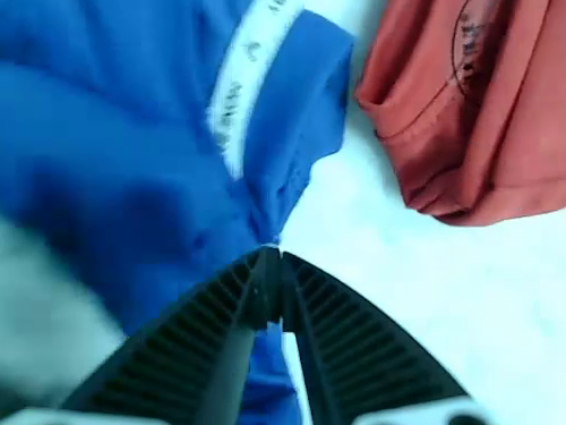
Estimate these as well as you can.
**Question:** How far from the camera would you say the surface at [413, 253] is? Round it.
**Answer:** 19 centimeters

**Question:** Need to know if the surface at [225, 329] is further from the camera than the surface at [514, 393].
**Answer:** No

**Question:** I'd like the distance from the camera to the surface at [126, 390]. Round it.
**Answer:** 9 centimeters

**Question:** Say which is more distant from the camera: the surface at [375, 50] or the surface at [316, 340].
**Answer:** The surface at [375, 50]

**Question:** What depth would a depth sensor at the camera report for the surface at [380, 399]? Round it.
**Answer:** 8 centimeters

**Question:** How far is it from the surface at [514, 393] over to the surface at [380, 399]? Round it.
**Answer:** 17 centimeters

